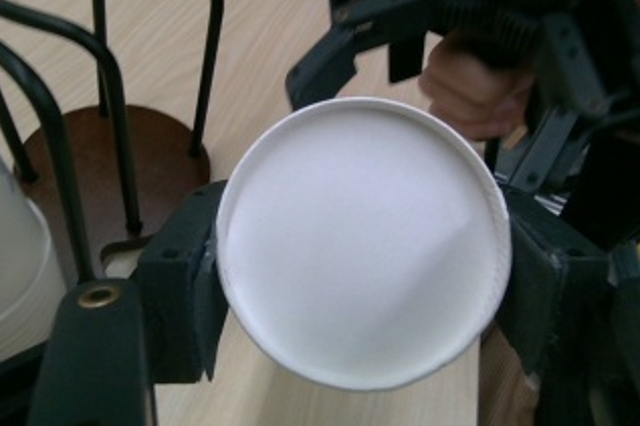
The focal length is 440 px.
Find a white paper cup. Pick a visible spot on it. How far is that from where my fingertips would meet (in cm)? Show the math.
Where the fingertips would meet: pixel (348, 213), depth: about 11.4 cm
White paper cup: pixel (362, 227), depth: about 8.3 cm
Forward = object depth - fingertip depth = 8.3 - 11.4 = -3.1 cm
Right of the fingertips: about 0.0 cm
Down from the fingertips: about 0.1 cm
Total distance = sqrt(forward^2 + right^2 + down^2) = sqrt((-3.1)^2 + 0.0^2 + 0.1^2) = 3.1 cm
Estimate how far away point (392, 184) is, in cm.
8.4
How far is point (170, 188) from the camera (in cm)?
25.6
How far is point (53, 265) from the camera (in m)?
0.174
